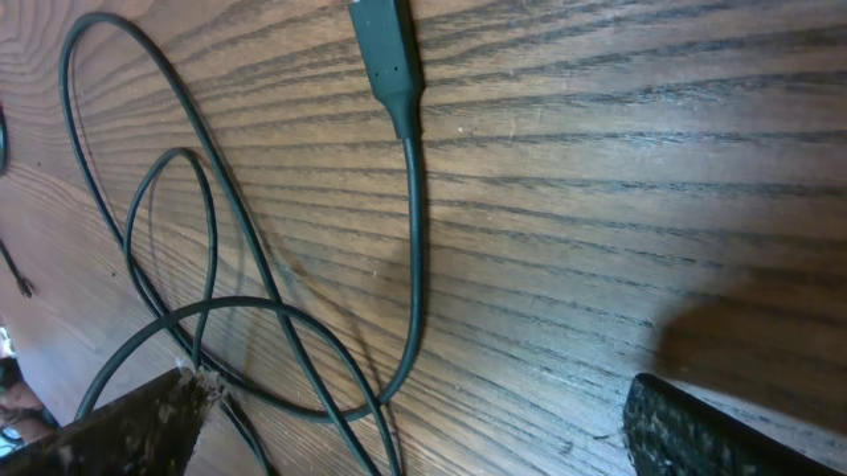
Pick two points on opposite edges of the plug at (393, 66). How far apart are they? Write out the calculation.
Real size ≈ 1.4 cm
Edges: (367, 73), (419, 60)
Size in the image = √((419 − 367)² + (73 − 60)²) = 54 px
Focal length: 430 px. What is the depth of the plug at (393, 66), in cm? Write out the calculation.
Depth = focal length × real size ÷ size in the image = 430 × 1.4 ÷ 54 = 11.1 cm
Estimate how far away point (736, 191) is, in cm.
8.3
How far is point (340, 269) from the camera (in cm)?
15.8
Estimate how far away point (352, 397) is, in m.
0.18
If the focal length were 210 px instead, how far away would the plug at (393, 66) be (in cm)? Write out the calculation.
Depth = focal length × real size ÷ size in the image = 210 × 1.4 ÷ 54 = 5.4 cm
